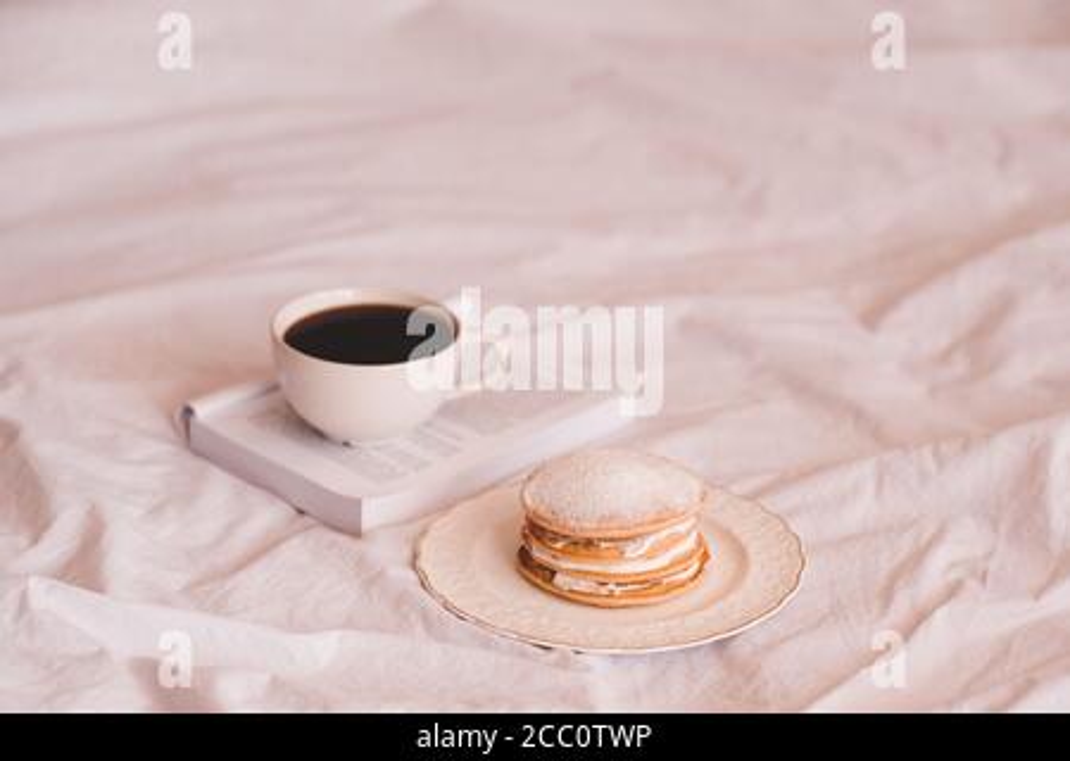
Prompt: Before I do anything, I need to know how wide the white coffee cup is. Measure in cm. Roughly is fine. Format: JSON
Response: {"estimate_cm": 9}

Prompt: Find the true width of the pancake at <612, 529>. Measure in cm. Roughly is fine. Format: JSON
Response: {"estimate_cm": 8}

Prompt: Compute the real length of the white plate. Measure in cm. Roughly is fine. Format: JSON
Response: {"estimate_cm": 18}

Prompt: From end to end, how long is the white book at <393, 464>, in cm? Roughly is fine. Format: JSON
Response: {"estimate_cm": 22}

